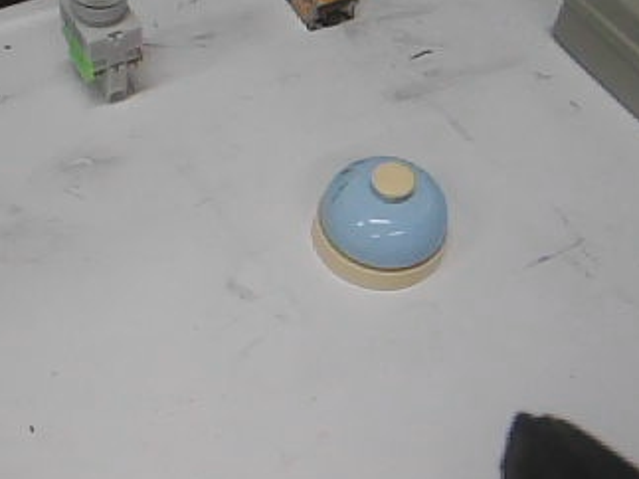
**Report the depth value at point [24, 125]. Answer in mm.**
480 mm

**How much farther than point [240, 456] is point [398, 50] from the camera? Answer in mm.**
155 mm

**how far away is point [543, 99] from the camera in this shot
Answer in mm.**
536 mm

